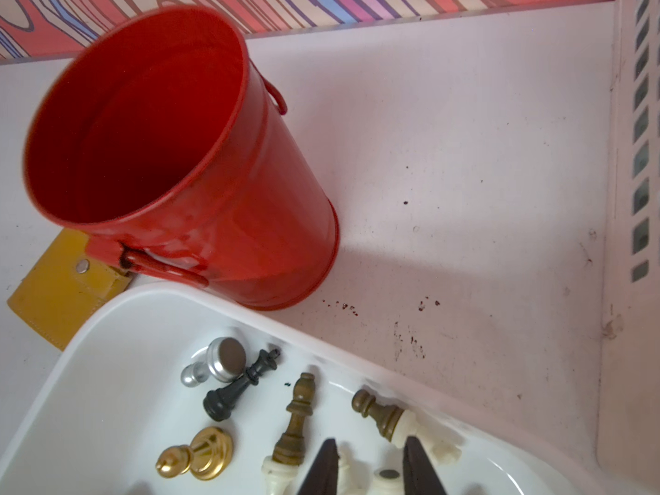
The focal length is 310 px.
Which horizontal side of the storage box seen at x=158, y=289 does the robot's hand occupy in the photo? -> right
Would the red cup seen at x=212, y=201 remain out of reach after the fingertips travel 210 millimeters straight toward it? -> nope
To drag the storage box seen at x=158, y=289 across to the red cup seen at x=212, y=201, does it go up or down in the image? -> up
